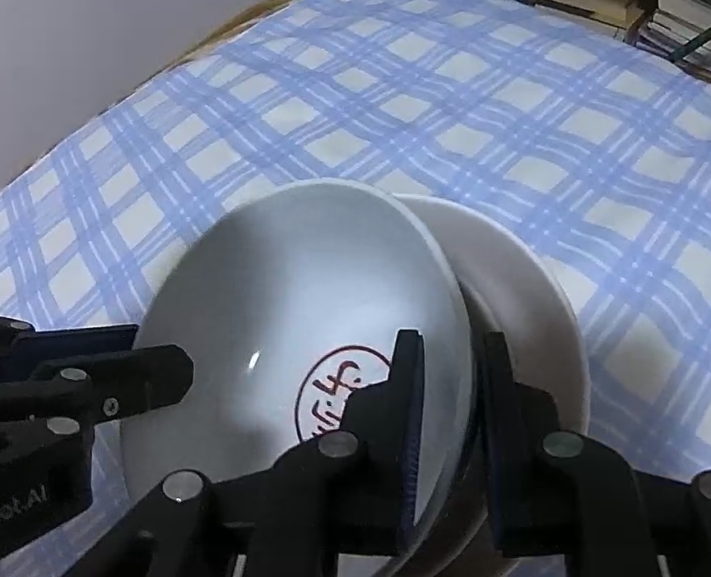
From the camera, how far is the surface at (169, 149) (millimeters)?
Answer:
316
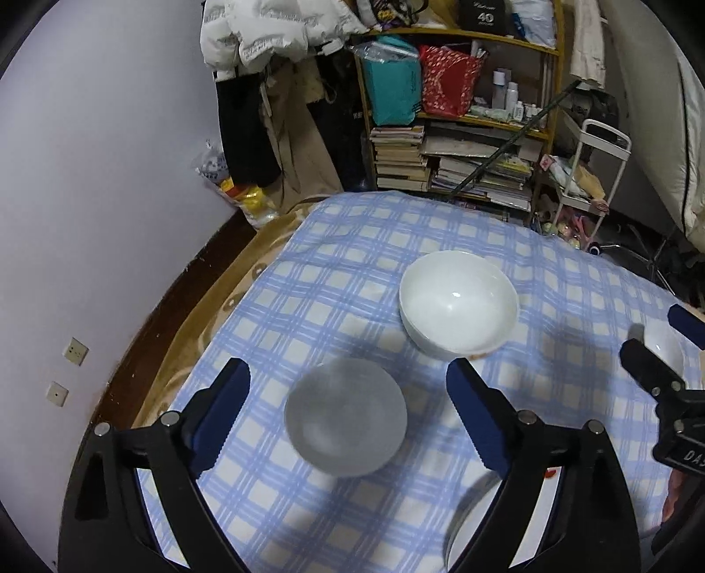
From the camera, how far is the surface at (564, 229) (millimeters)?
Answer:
778
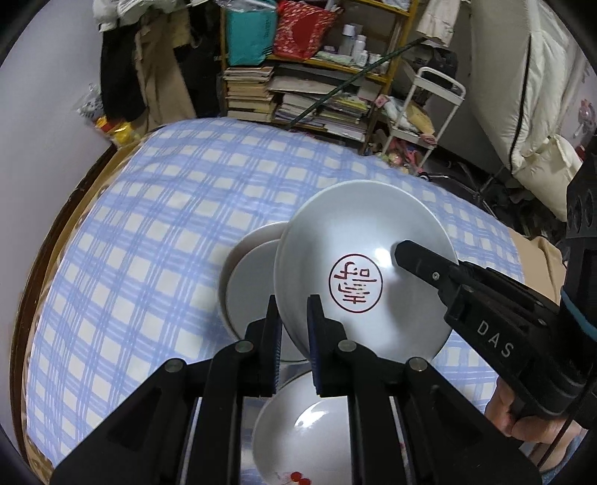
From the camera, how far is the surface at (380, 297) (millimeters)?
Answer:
151
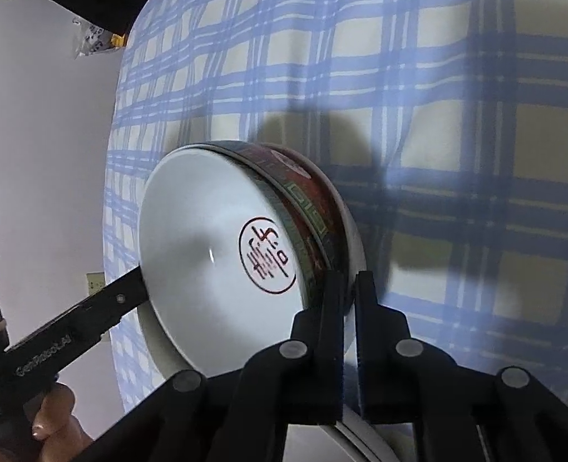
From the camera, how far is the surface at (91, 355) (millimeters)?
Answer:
1150
